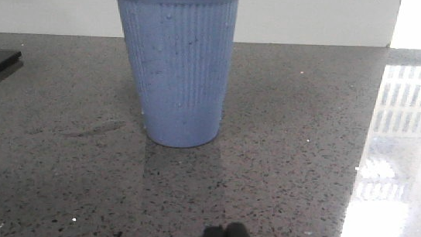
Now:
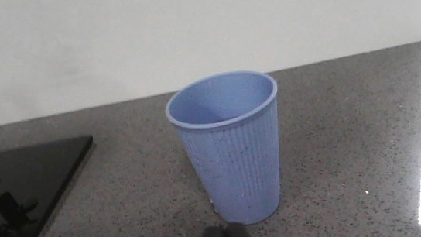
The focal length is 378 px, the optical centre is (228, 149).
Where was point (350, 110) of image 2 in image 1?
[303, 81]
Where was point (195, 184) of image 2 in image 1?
[127, 109]
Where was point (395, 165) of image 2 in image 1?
[340, 125]
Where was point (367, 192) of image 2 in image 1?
[308, 140]
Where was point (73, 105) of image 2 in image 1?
[8, 27]
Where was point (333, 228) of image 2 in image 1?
[269, 162]
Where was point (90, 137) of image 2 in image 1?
[18, 53]
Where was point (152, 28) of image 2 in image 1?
out of view
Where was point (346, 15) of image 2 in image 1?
[314, 1]
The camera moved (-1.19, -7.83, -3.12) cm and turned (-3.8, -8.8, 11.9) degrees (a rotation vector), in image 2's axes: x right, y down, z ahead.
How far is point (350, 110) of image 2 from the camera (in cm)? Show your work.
In image 1: (303, 81)
Lens distortion: small
Without the rotation = (303, 81) rotated by (3.8, 8.8, -11.9) degrees = (347, 30)
Parallax in y = 30 − 110 = -80 px
Pixels from centre = 30 − 149 = -119 px
Depth = (focal length × move down − pixels from centre × move ahead) / parallax = (378 × (-7.83) − (-119) × (-3.12)) / (-80) = (-2959.74 − 371.28) / (-80) = -3331.02 / (-80) = 41.6 cm
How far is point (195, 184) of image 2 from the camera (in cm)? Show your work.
In image 1: (127, 109)
Lens distortion: small
Without the rotation = (127, 109) rotated by (3.8, 8.8, -11.9) degrees = (178, 101)
Parallax in y = 101 − 184 = -83 px
Pixels from centre = 101 − 149 = -48 px
Depth = (focal length × move down − pixels from centre × move ahead) / parallax = (378 × (-7.83) − (-48) × (-3.12)) / (-83) = (-2959.74 − 149.76) / (-83) = -3109.5 / (-83) = 37.5 cm
